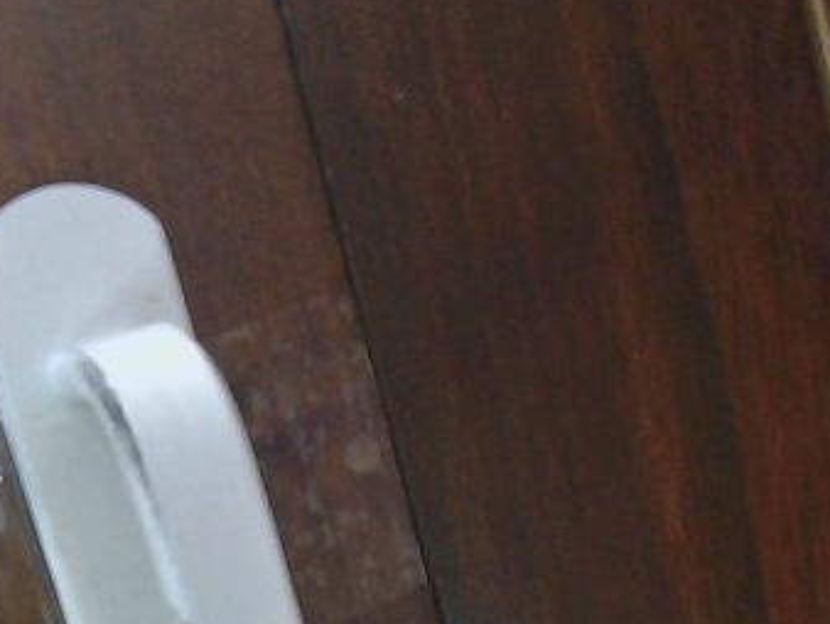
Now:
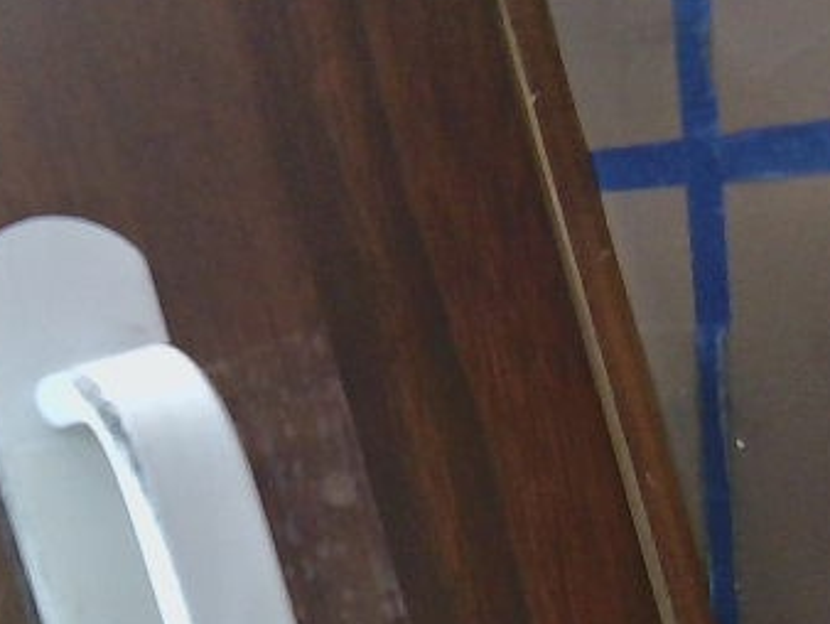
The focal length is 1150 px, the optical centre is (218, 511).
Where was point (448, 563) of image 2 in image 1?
[668, 530]
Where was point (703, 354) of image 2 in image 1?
out of view
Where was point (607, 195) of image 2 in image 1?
out of view
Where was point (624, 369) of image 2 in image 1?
out of view
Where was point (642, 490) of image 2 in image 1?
out of view
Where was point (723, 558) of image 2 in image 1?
out of view
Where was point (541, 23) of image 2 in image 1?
out of view
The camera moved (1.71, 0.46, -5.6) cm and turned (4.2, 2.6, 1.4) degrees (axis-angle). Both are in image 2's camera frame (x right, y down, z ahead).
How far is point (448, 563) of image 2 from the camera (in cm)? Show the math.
Same point in image 1: (668, 530)
Lens distortion: small
With the camera's turn undone = (668, 530) rotated by (-4.2, -2.6, -1.4) degrees = (612, 603)
Parallax in x = 612 − 448 = 164 px
Pixels from centre = 612 − 218 = 394 px
Depth = (focal length × move right − pixels from centre × move ahead) ÷ parallax = (1150 × 1.71 − 394 × (-5.6)) ÷ 164 = (1966.5 − (-2206.4)) ÷ 164 = 4172.9 ÷ 164 = 25.4 cm
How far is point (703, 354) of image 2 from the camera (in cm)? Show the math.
Same point in image 1: out of view, so can't triangulate
Depth ≈ 25.8 cm
